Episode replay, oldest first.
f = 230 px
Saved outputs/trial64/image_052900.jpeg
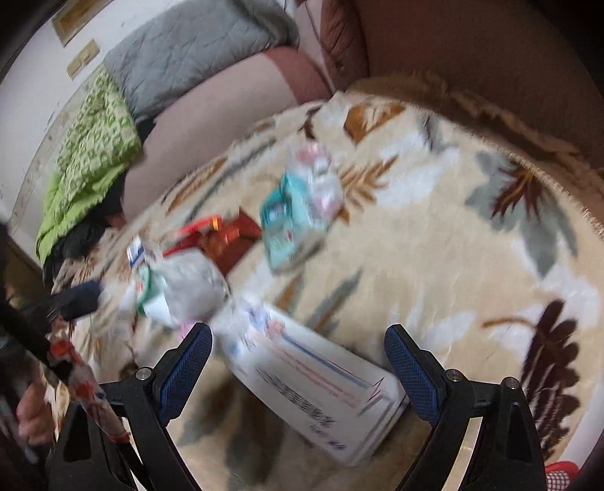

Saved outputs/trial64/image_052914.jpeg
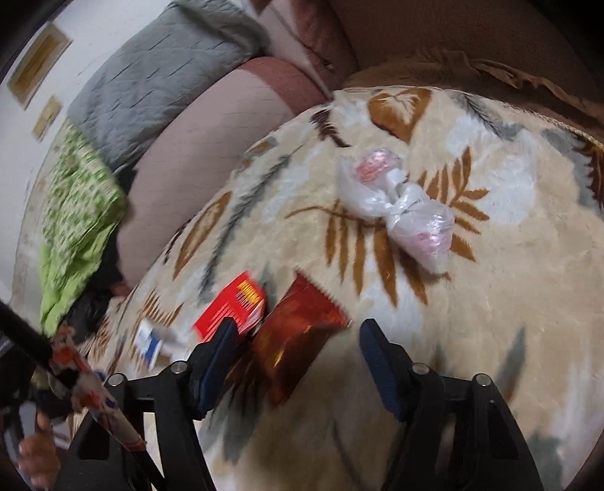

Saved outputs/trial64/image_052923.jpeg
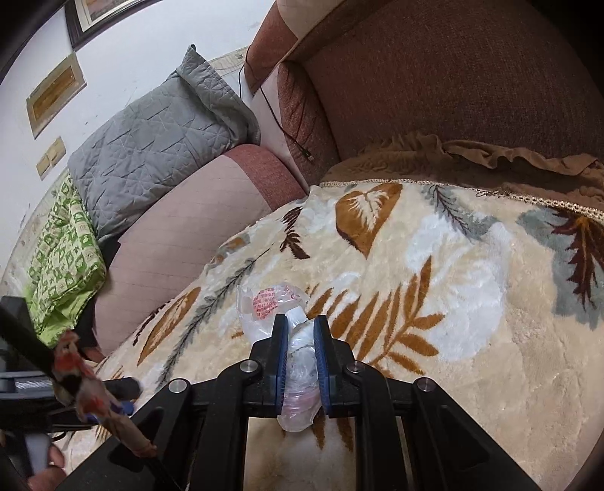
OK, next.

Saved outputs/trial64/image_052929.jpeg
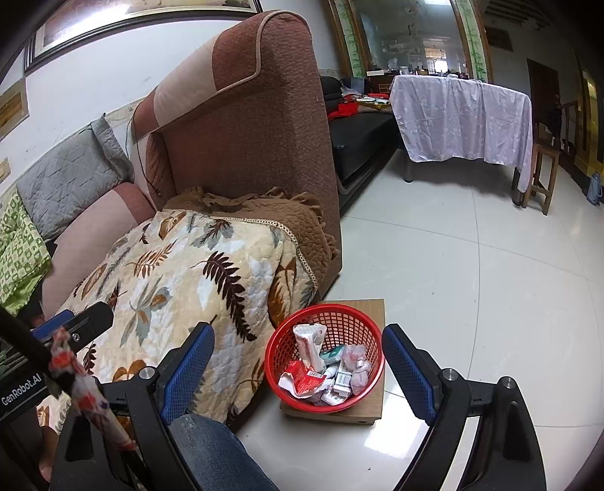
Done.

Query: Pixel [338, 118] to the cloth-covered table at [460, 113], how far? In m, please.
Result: 1.03
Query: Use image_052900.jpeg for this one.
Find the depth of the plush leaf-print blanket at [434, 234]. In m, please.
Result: 0.14
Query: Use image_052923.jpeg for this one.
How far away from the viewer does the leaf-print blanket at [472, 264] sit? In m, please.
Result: 0.13
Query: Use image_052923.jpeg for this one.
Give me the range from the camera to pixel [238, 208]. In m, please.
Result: 0.50
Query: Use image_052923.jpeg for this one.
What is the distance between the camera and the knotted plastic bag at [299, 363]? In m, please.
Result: 0.10
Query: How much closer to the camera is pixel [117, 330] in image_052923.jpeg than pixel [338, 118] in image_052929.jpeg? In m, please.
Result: 1.23
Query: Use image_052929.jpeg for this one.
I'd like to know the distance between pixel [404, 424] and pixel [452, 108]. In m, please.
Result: 1.55
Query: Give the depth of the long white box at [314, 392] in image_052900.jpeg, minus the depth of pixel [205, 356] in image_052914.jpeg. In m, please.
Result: 0.02
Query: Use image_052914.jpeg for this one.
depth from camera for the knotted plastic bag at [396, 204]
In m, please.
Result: 0.12
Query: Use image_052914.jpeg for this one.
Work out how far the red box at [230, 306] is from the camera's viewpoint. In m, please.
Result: 0.18
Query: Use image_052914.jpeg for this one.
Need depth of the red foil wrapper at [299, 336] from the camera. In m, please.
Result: 0.12
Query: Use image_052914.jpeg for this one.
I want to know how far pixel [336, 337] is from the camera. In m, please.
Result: 0.13
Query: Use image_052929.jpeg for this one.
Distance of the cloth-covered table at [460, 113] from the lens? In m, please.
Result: 0.91
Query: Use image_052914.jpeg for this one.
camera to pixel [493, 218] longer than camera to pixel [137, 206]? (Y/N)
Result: N.
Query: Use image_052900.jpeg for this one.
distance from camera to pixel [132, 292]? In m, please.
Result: 0.27
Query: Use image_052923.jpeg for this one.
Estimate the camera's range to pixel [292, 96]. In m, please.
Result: 0.48
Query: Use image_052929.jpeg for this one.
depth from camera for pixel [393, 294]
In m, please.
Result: 0.79
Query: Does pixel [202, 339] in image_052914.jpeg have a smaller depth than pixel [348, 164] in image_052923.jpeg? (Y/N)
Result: Y.
